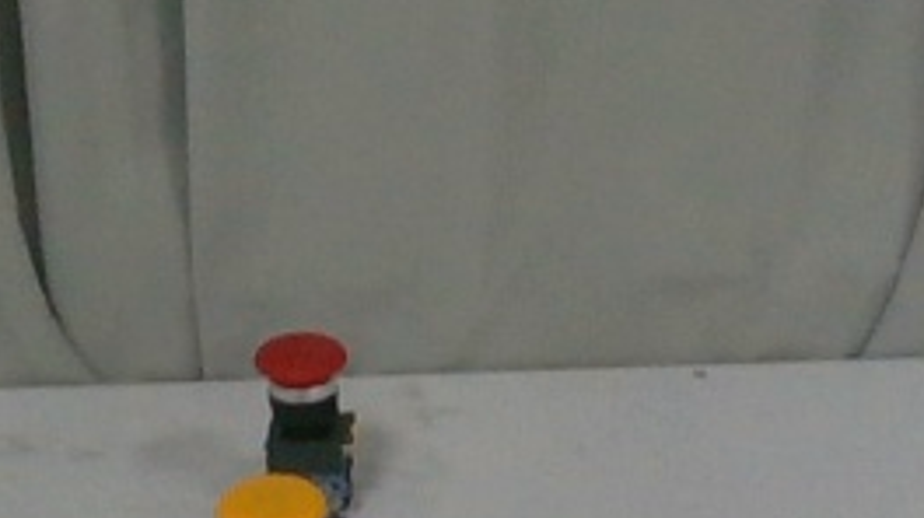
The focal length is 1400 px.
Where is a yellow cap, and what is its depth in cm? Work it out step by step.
Position in the image: (267, 512)
Edge pixels: (218, 511), (327, 511)
Size in the image = 327 - 218 = 109 px
Physical size ≈ 3.8 cm
Distance from the camera = focal length × physical size / size in the image = 1400 × 3.8 / 109 = 48.8 cm
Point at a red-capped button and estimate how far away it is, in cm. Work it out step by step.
Position in the image: (306, 355)
Edge pixels: (257, 360), (344, 360)
Size in the image = 344 - 257 = 87 px
Physical size ≈ 3.6 cm
Distance from the camera = focal length × physical size / size in the image = 1400 × 3.6 / 87 = 57.9 cm
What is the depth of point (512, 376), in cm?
70.3
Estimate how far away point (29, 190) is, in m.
0.64
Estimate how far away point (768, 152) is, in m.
0.63
